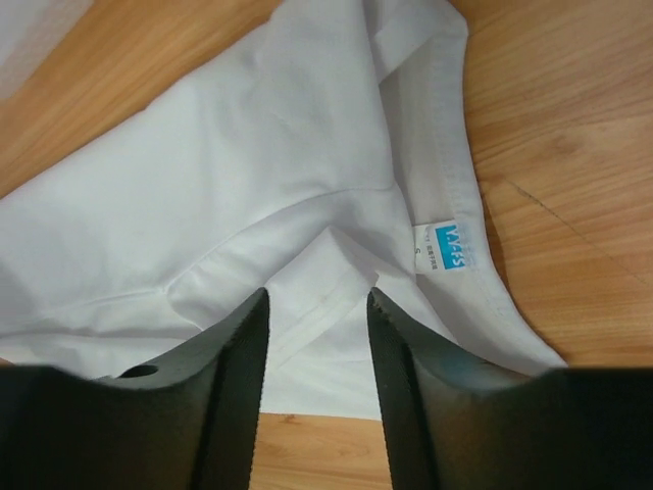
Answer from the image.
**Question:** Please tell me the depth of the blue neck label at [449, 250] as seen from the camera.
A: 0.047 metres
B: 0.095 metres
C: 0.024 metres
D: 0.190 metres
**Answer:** D

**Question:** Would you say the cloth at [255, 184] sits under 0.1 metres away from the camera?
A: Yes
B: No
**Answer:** B

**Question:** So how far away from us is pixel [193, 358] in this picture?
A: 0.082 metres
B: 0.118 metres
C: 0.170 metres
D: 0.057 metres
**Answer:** A

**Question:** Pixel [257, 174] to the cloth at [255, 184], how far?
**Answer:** 0.006 metres

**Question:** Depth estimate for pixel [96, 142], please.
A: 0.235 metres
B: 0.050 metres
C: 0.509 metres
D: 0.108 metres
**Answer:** A

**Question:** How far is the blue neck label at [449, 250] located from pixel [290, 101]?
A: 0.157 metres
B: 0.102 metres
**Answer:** B

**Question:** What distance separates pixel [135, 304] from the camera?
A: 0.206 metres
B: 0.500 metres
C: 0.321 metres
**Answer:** C

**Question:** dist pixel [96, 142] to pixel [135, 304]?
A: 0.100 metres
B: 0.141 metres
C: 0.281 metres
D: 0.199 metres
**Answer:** B

